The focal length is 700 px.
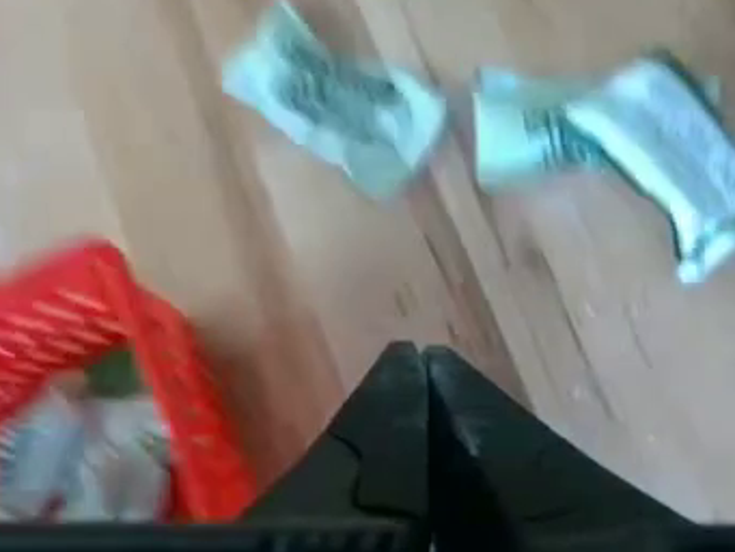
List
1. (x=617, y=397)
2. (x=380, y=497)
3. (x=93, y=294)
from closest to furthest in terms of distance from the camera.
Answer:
(x=380, y=497) < (x=93, y=294) < (x=617, y=397)

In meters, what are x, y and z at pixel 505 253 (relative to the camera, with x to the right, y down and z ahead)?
(0.036, -0.006, 0.184)

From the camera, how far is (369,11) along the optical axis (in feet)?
0.64

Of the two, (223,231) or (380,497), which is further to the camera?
(223,231)

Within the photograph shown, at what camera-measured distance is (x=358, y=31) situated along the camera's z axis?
0.19m

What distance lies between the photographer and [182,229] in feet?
0.65

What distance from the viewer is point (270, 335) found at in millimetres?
193

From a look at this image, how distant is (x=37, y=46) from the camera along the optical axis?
210 mm

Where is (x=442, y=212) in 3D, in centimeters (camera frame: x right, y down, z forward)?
(2.0, -1.7, 18.7)

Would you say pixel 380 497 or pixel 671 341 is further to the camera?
pixel 671 341

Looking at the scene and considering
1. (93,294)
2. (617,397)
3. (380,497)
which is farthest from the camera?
(617,397)

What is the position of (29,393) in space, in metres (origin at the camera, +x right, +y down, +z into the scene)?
(-0.096, 0.033, 0.196)

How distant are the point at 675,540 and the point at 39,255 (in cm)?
20.4

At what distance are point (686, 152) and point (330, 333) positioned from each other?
0.10 meters

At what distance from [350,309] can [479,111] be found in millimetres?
62

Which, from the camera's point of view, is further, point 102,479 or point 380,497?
point 102,479

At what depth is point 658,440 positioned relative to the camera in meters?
0.17

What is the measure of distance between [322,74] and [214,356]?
8.3 cm

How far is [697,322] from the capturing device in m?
0.17

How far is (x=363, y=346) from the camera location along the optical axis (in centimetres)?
18.8

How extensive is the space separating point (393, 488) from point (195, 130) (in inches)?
6.20

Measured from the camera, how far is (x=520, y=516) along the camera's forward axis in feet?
0.20

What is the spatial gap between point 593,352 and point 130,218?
13.3 cm
